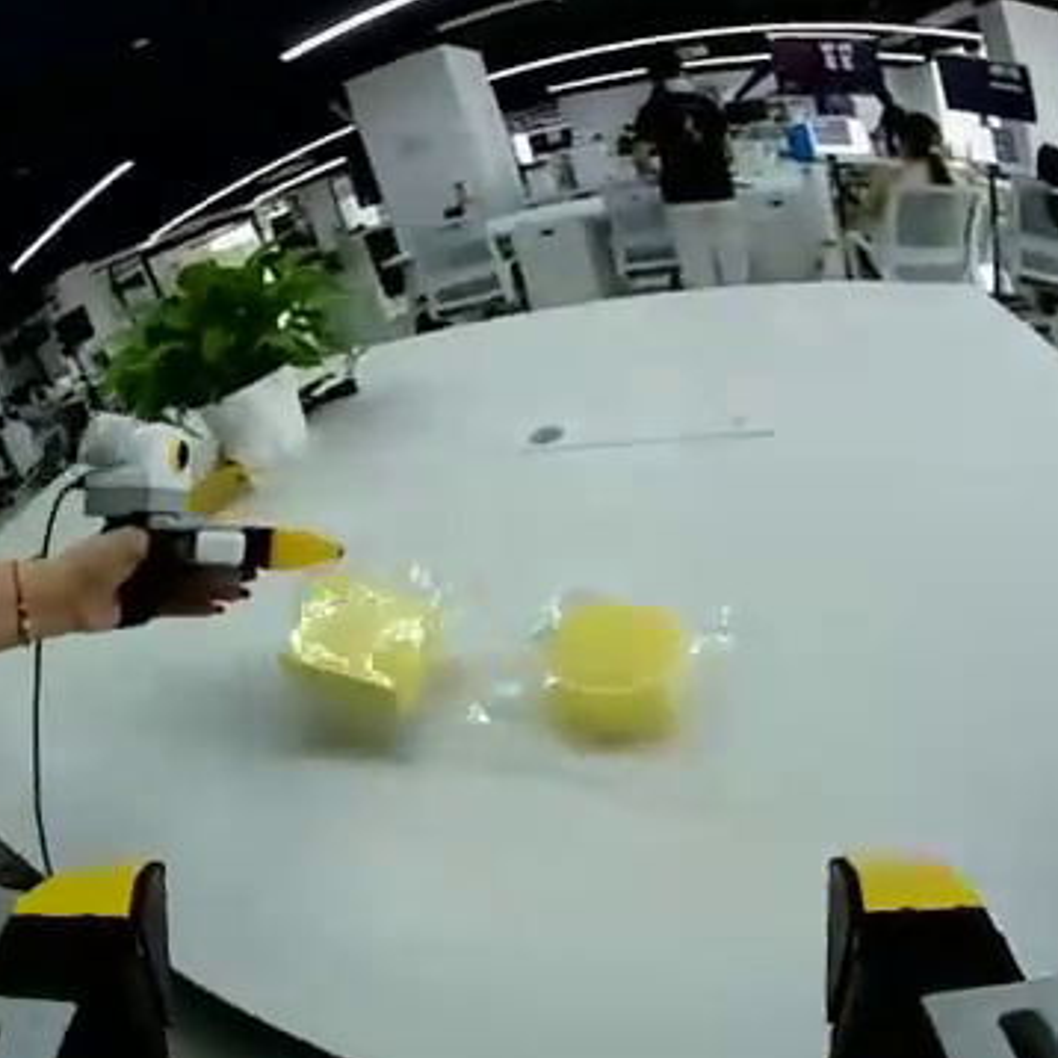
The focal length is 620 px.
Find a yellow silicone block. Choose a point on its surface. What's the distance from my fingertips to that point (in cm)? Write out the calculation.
Where the fingertips would meet: at (546, 849), depth ~ 12.8 cm
Yellow silicone block: at (613, 657), depth ~ 34.0 cm
Ahead = object depth - fingertip depth = 34.0 - 12.8 = 21.2 cm
Right of the fingertips ~ 5.4 cm
Down from the fingertips ~ -2.1 cm
Total distance = sqrt(ahead**2 + right**2 + down**2) = sqrt(21.2**2 + 5.4**2 + (-2.1)**2) = 22.0 cm
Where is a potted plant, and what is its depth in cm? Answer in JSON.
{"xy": [217, 353], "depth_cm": 68.1}
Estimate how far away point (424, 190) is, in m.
4.495
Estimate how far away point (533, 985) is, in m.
0.245
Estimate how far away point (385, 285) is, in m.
4.441
